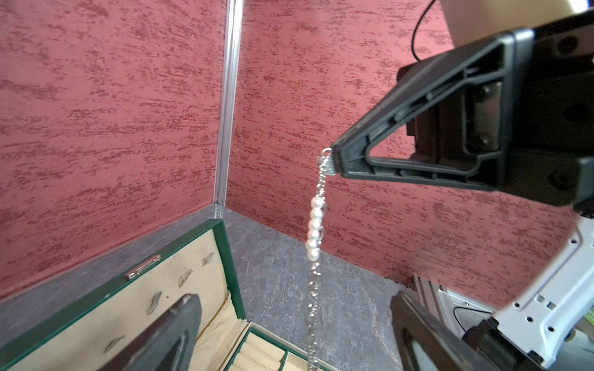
Operator: How far from the camera would you say pixel (282,134) is?
A. 40 cm
B. 13 cm
C. 70 cm
D. 22 cm
Robot: C
Operator: camera to pixel (114,346) distance pls
A. 5 cm
B. 19 cm
C. 9 cm
Robot: B
Operator: Depth to pixel (201,234), please.
A. 27 cm
B. 13 cm
Robot: A
Operator: Tell me the distance between pixel (201,234) and pixel (175,275).
A. 2 cm
B. 3 cm
C. 5 cm
Robot: C
Operator: Judge whether pixel (175,275) lies more than 40 cm away from the camera.
A. No
B. Yes
Robot: A
